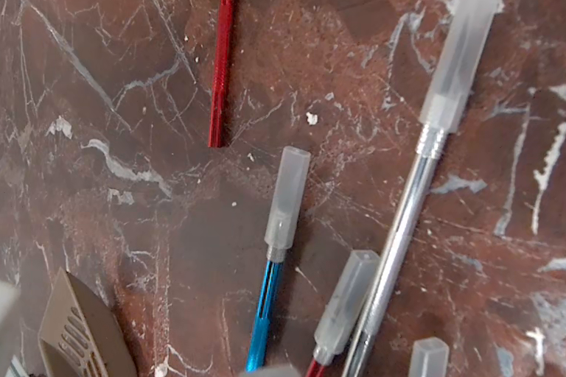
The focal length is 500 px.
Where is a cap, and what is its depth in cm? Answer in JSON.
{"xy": [340, 314], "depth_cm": 19.0}
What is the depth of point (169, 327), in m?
0.29
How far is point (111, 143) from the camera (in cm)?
34.4
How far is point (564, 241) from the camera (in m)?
0.14
